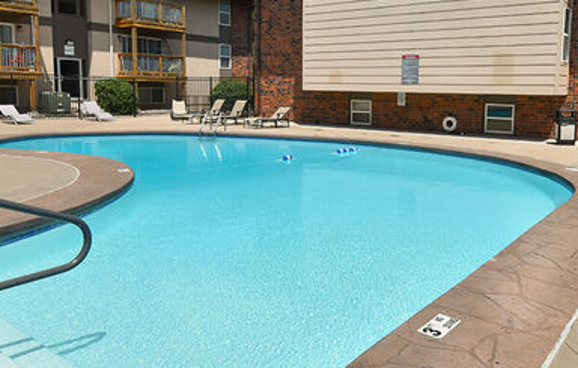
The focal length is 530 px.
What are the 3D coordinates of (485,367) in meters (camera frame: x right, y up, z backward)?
(1.02, -0.95, -2.84)

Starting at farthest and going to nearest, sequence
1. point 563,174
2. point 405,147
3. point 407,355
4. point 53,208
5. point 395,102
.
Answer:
point 395,102, point 405,147, point 563,174, point 53,208, point 407,355

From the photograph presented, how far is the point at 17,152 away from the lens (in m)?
11.1

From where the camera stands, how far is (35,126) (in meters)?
17.8

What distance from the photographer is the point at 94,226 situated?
6.58 m

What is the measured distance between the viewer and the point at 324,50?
692 inches

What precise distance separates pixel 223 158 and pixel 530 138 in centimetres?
864

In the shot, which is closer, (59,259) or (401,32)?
(59,259)

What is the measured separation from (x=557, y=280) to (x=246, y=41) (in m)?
31.3

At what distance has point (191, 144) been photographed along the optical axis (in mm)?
15136

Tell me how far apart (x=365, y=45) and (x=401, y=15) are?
4.73ft

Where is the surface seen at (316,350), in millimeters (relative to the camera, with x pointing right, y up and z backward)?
(202, -1224, -3987)

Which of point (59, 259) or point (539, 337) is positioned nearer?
point (539, 337)

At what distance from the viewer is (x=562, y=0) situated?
13.2 m

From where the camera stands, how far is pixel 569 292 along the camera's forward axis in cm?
391

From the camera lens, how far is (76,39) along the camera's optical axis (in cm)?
2420

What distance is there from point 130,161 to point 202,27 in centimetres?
2001

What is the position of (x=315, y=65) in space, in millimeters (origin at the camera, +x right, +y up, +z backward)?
(874, 4013, -17848)

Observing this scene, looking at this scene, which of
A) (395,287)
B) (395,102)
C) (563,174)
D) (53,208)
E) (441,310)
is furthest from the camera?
(395,102)

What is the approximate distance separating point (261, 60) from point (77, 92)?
9774 mm

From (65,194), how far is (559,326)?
5.94 m

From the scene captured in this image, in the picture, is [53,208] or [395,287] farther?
[53,208]

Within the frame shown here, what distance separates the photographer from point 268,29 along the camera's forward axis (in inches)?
789
